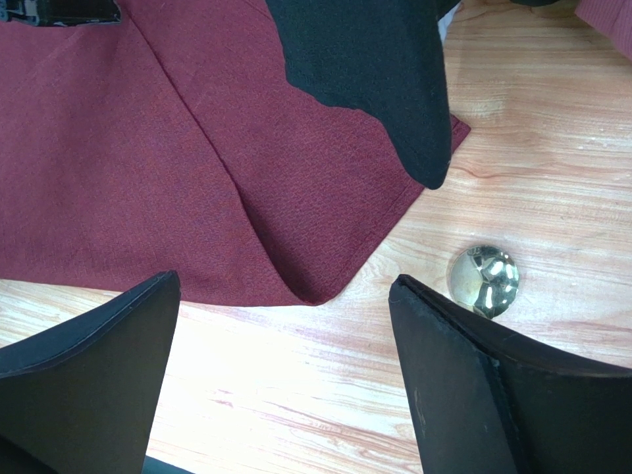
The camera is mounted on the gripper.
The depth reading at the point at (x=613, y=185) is 264 mm.
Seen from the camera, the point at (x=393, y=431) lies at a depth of 285 mm.
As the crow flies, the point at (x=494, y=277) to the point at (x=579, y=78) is 137 mm.
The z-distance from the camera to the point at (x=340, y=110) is 305 mm.
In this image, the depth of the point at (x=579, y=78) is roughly 272 mm.
